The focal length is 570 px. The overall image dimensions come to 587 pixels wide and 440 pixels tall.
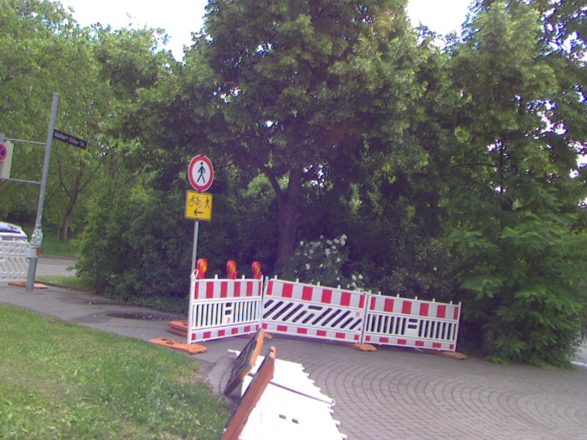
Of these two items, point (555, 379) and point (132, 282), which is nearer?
point (555, 379)

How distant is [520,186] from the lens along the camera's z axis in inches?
478

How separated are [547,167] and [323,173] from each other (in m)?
5.87

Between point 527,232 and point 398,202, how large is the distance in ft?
14.7

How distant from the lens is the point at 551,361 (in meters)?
12.5

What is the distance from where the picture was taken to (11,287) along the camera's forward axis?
12.9 meters

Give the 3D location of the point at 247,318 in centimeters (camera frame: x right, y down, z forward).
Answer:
(-100, 205, 1203)

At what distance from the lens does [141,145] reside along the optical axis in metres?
15.3

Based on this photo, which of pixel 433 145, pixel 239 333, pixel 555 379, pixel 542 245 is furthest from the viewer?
pixel 433 145

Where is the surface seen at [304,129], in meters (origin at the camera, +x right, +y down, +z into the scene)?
(0.21, -1.72, 11.38)

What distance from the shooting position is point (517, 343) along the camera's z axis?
458 inches

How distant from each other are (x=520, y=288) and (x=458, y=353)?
184cm

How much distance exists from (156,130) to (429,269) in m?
6.61

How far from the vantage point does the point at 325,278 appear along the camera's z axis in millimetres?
11994

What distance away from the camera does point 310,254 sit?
40.2ft

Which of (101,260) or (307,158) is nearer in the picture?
(307,158)

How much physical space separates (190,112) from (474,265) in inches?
290

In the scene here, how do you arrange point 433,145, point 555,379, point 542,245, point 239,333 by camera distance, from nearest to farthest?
point 239,333
point 555,379
point 542,245
point 433,145

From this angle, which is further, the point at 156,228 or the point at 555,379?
the point at 156,228

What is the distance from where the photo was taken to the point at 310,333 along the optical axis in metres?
10.5

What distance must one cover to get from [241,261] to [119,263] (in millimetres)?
3162

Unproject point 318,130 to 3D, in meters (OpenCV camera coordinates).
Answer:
(0.47, -1.65, 11.11)

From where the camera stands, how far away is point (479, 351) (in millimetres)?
12401
